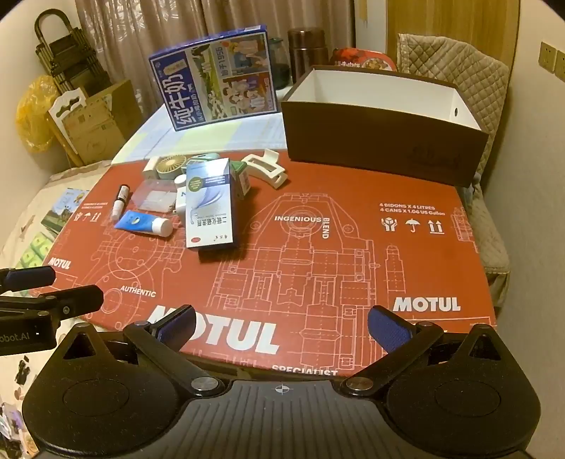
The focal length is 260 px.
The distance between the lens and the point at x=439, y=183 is 39.5 cm.
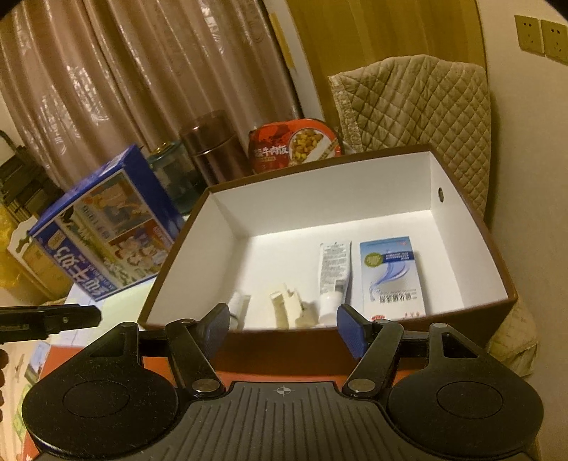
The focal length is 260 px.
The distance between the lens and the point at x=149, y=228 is 41.0 cm.
